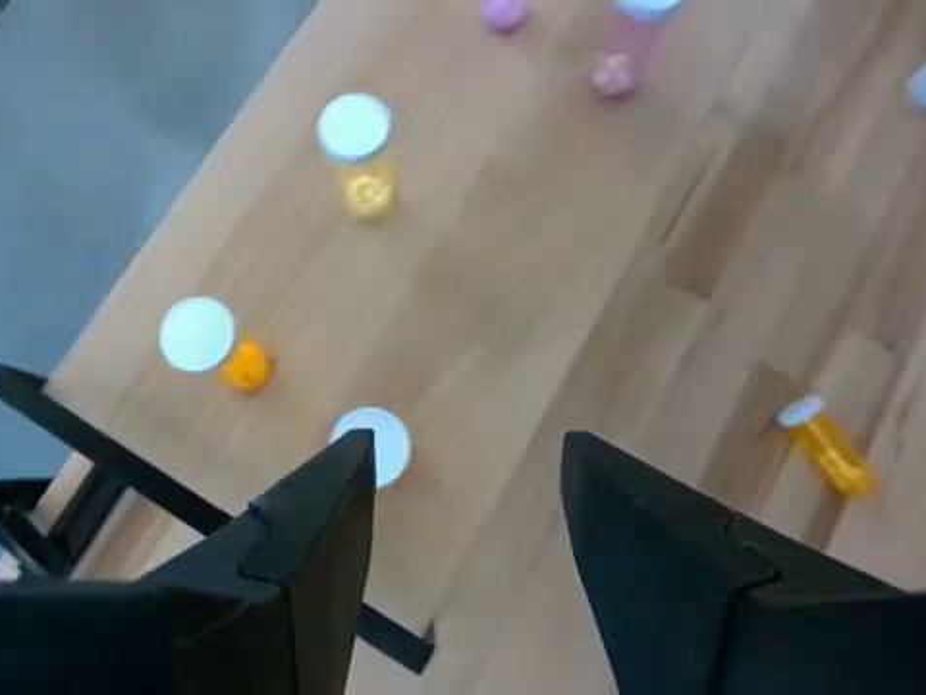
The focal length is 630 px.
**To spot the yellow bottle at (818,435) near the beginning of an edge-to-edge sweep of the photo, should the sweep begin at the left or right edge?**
right

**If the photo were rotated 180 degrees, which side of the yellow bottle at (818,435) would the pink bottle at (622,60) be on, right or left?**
right

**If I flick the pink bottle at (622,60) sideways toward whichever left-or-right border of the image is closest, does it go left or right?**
right

